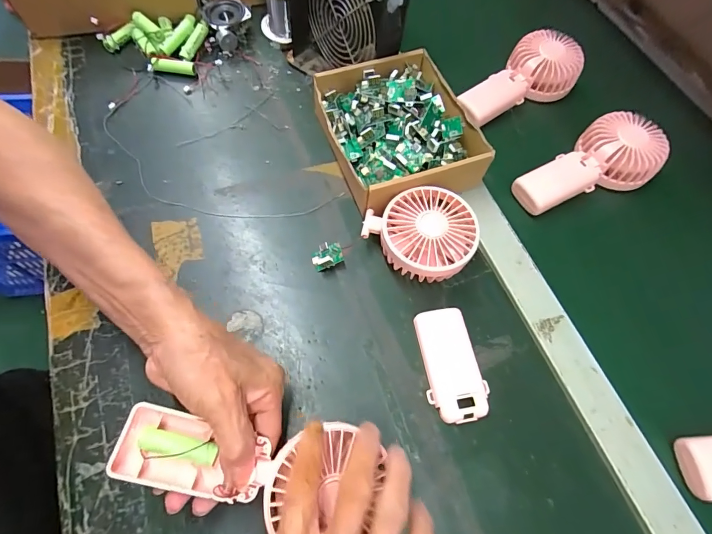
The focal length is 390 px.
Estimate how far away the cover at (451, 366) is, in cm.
33.9
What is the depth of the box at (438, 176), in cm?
42.2
